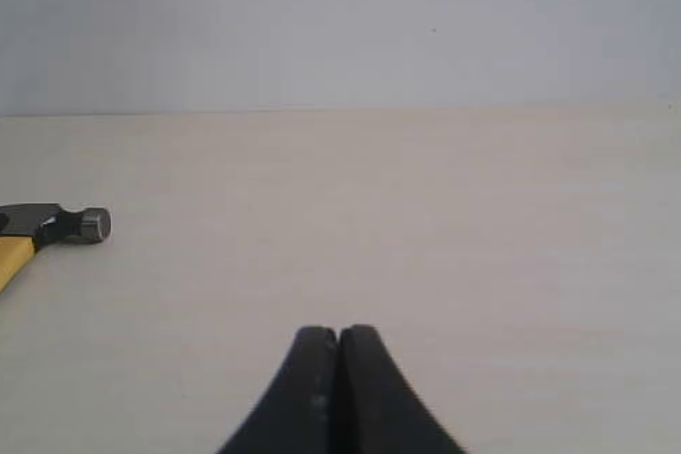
end effector approach distance the hammer: 0.334 m.
the hammer left/right of gripper: Left.
